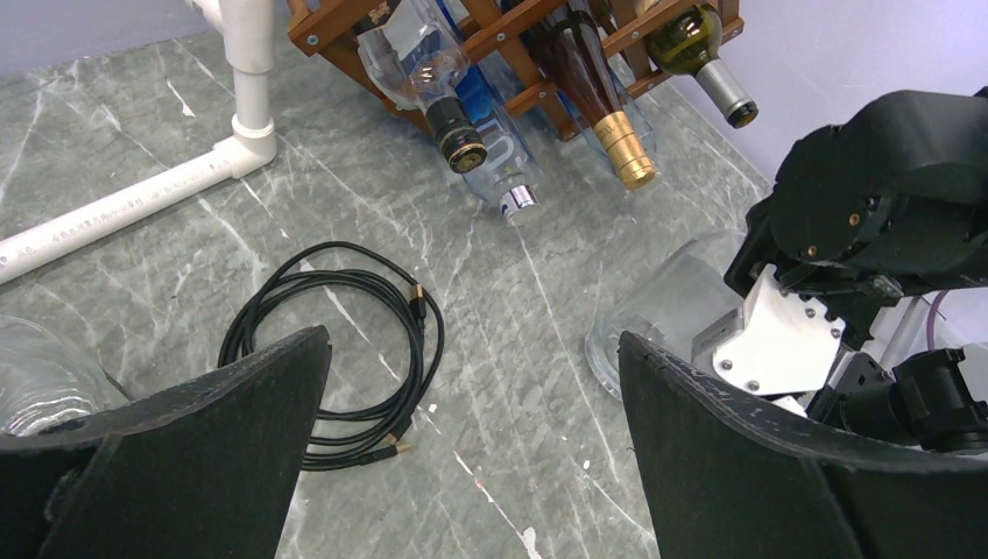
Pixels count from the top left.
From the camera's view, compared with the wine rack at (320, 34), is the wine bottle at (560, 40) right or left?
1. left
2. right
2
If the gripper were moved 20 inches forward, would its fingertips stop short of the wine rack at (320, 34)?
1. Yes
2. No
2
